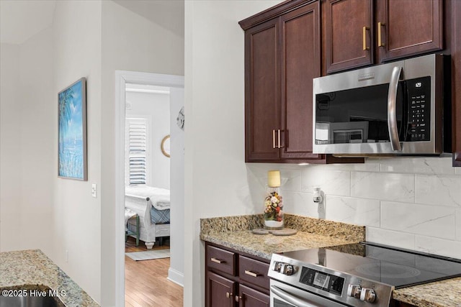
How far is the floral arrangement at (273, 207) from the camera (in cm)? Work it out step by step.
Edge pixels: (274, 190), (274, 220)
True size ≈ 19.8 cm
Size in pixels = 220 − 190 = 30 px
Focal length ≈ 470 px
Depth = focal length × true size / size in pixels = 470 × 19.8 / 30 = 310.2 cm
